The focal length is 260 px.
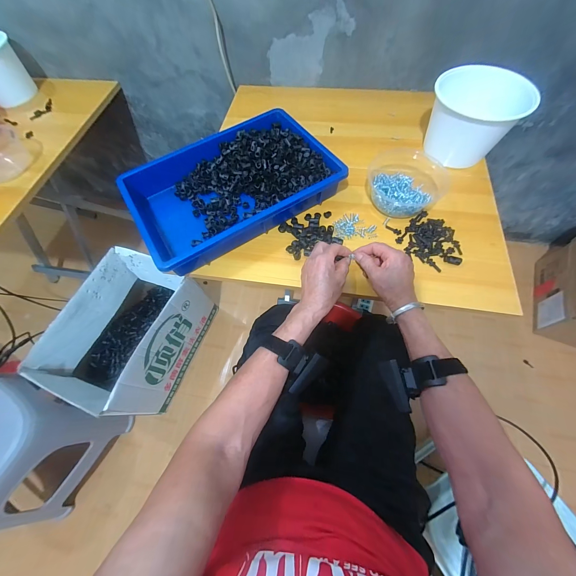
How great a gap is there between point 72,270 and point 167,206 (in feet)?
2.976

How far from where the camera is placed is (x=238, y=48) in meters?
0.636

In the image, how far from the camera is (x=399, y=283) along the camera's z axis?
36.0 centimetres

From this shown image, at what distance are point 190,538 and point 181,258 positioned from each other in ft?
1.080

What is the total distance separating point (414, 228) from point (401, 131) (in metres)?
0.286

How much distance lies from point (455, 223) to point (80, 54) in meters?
1.061

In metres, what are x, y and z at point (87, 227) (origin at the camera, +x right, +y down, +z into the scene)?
(-0.910, -0.273, 1.159)

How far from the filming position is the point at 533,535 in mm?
198

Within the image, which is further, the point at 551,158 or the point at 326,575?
the point at 551,158

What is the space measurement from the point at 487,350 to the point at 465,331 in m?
0.085

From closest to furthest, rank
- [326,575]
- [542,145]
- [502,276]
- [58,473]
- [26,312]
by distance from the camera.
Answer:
1. [326,575]
2. [502,276]
3. [542,145]
4. [58,473]
5. [26,312]

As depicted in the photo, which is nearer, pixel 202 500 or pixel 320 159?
pixel 202 500

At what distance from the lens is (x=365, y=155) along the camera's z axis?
56.0 cm

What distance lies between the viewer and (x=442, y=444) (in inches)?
11.26

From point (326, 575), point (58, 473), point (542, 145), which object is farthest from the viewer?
point (58, 473)

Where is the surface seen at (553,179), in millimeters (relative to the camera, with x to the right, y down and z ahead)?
(851, -348, 821)

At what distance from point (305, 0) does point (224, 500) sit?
878mm

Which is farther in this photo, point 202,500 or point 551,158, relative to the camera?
point 551,158

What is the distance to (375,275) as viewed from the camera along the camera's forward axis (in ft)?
1.210

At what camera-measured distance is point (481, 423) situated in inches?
10.57

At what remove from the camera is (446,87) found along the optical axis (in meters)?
0.474

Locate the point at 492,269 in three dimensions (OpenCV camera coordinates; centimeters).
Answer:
(34.0, -3.2, 42.5)

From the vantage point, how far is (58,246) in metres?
1.101
